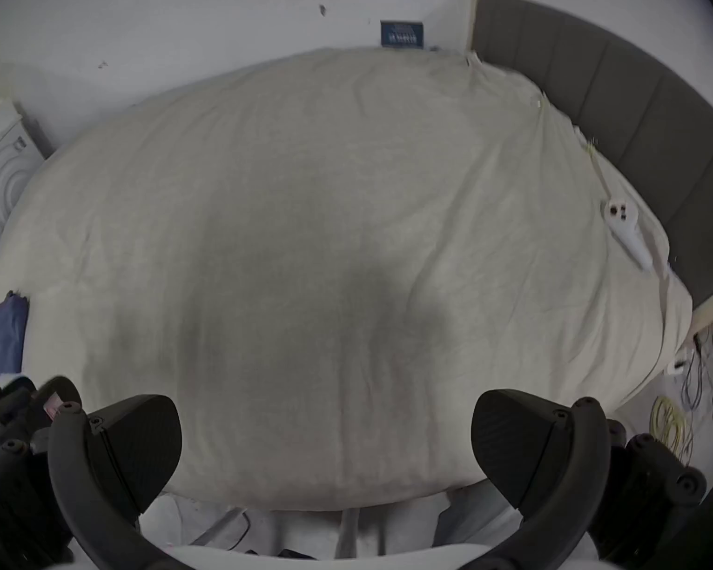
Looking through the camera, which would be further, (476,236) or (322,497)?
(476,236)

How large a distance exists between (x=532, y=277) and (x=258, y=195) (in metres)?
0.367

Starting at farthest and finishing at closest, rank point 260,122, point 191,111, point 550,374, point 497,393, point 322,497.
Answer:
point 191,111, point 260,122, point 550,374, point 322,497, point 497,393

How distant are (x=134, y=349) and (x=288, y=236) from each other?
9.27 inches

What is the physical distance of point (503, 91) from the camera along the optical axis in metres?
0.488

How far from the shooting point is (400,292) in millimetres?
269

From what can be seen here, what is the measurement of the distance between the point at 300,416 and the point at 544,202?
417 millimetres

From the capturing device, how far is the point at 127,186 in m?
0.357

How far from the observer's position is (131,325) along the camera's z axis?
0.243m

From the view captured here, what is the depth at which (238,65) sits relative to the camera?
0.726 m

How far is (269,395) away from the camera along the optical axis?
0.222 m

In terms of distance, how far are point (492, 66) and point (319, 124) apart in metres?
0.663

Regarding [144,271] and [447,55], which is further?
[447,55]

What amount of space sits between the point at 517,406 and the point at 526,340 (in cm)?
21.4

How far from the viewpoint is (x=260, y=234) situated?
30.2 centimetres

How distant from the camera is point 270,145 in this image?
384 mm

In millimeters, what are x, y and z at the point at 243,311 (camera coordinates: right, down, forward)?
(-117, 29, 259)

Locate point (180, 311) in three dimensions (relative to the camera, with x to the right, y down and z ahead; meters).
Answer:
(-0.199, 0.033, 0.256)

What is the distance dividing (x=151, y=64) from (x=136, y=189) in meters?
0.861

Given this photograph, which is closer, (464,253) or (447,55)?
(464,253)

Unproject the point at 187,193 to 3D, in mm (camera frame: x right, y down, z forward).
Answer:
(-262, -140, 337)

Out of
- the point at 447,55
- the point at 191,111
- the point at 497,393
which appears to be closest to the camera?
the point at 497,393

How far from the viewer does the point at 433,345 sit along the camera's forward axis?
0.804 feet
